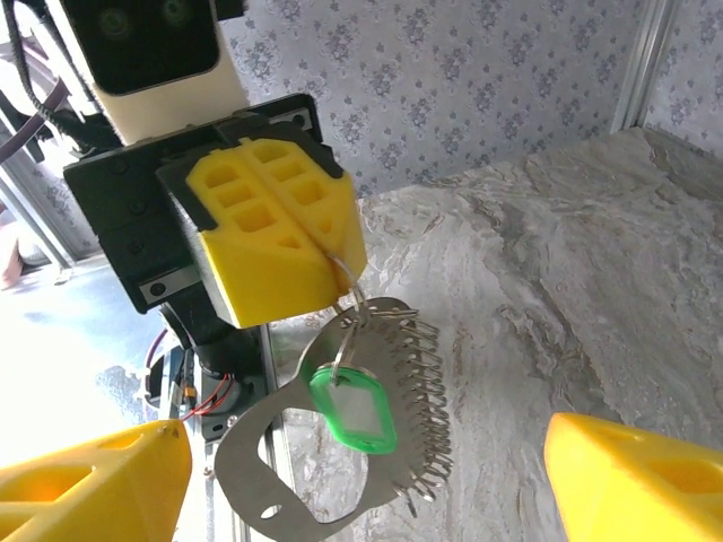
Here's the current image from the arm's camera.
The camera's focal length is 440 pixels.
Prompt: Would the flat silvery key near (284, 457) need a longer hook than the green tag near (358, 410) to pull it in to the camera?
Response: yes

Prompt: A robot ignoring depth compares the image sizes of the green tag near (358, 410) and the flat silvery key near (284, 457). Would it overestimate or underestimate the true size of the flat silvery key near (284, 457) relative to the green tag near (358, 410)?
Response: underestimate

